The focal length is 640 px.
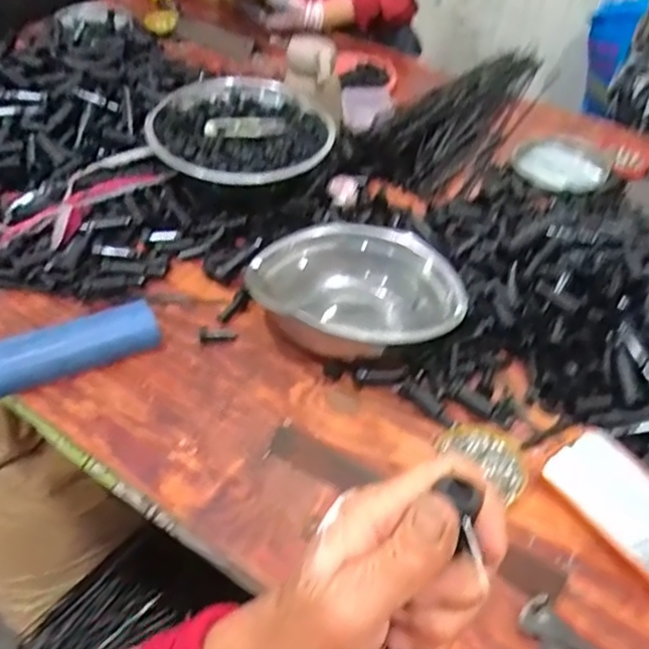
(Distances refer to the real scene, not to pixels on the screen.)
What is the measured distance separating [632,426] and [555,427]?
2.72 inches

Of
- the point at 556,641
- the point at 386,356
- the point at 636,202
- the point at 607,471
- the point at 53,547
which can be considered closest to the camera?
the point at 556,641

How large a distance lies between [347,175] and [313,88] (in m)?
0.17

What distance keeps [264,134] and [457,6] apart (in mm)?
1394

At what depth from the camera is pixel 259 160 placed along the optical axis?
83.0 cm

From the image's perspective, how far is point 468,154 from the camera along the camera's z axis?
960 mm

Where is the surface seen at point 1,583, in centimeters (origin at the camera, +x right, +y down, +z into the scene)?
(-56.4, 45.4, 113.4)

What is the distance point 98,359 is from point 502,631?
439 millimetres

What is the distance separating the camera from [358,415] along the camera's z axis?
23.98 inches

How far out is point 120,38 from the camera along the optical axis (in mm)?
1206

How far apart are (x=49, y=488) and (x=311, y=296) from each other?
577 millimetres

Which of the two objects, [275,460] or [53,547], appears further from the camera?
[53,547]

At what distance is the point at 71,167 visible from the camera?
2.748 ft

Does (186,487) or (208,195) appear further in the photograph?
(208,195)

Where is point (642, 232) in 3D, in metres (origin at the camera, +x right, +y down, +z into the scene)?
(0.405, -0.116, 0.793)

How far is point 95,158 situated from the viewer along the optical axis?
0.85 metres

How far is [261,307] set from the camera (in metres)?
0.70

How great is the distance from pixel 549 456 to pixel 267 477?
253 mm

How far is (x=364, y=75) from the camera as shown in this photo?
113.7 cm

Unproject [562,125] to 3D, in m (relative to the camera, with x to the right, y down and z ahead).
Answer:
(0.399, -0.332, 1.055)

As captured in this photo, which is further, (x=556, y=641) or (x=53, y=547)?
(x=53, y=547)

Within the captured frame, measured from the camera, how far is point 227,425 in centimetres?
59.3

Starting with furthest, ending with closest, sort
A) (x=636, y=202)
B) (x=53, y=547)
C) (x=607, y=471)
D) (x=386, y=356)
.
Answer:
(x=53, y=547), (x=636, y=202), (x=386, y=356), (x=607, y=471)
